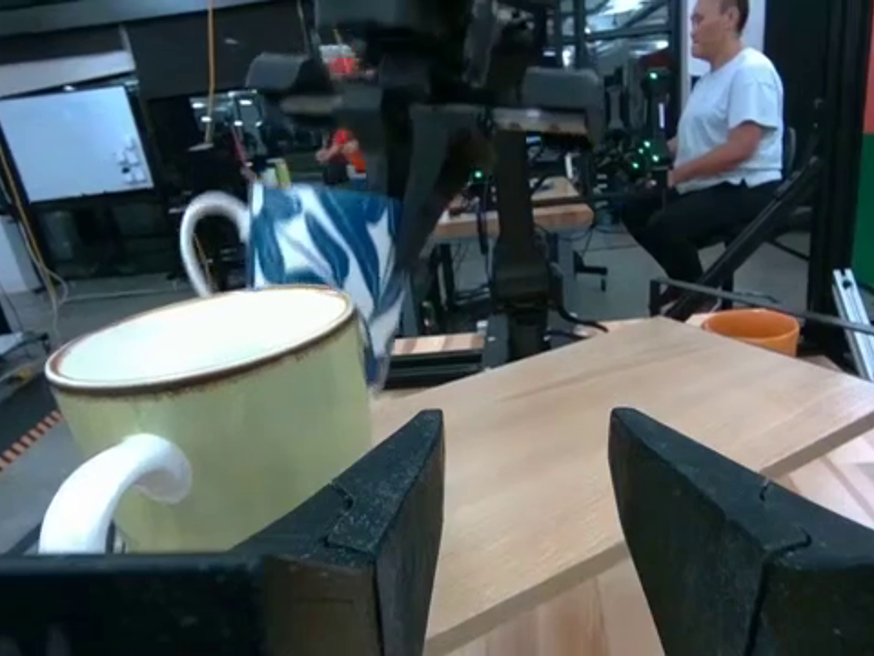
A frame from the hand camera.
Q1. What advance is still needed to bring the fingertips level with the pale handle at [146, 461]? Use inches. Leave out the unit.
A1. 1.2

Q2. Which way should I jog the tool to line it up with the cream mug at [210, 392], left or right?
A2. left

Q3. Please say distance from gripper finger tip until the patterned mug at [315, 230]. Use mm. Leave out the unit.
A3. 196

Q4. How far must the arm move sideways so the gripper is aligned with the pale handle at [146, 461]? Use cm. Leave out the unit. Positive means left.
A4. 9.3

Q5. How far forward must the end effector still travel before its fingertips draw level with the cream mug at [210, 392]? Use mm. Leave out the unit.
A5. 44

